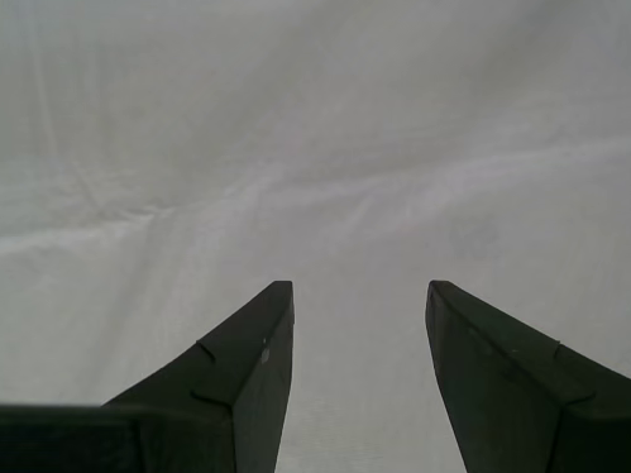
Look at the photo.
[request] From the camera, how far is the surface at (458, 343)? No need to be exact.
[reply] 0.09 m.
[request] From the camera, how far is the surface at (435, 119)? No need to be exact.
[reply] 0.25 m.
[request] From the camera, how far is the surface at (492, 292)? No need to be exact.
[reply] 0.24 m.
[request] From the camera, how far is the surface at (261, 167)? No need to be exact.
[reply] 0.25 m.
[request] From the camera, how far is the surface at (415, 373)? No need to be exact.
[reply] 0.24 m.
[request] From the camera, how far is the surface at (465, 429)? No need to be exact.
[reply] 0.09 m.
